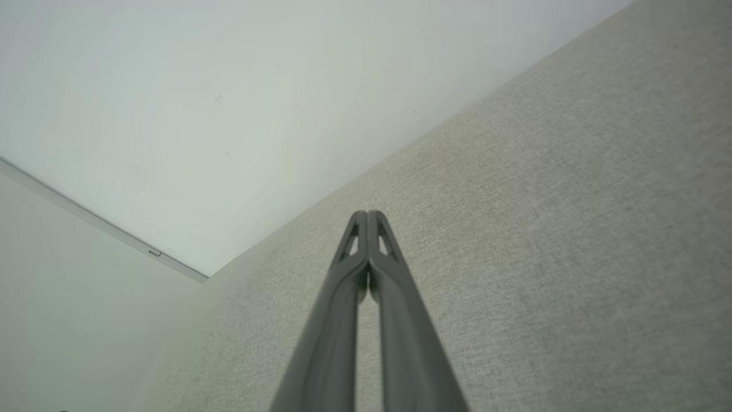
What distance is the surface at <394, 123> from the camera at? Tell me briefly. 60.7 centimetres from the camera.
What distance is the surface at <84, 313> from the camera at? Tell me briefly. 74.1 centimetres from the camera.
What distance is the surface at <188, 161> from the camera at? Tell me briefly. 71.5 centimetres from the camera.
What distance is the surface at <120, 218> from the camera at? Tell me briefly. 87.5 centimetres from the camera.
What distance is the surface at <601, 210> from the camera at? Tell me briefly. 17.1 centimetres from the camera.
What distance is the surface at <372, 367> from the camera at? Tell me briefly. 20.3 centimetres from the camera.
Give the depth of the surface at <305, 169> relative to the camera. Tell me briefly. Around 70.1 centimetres.
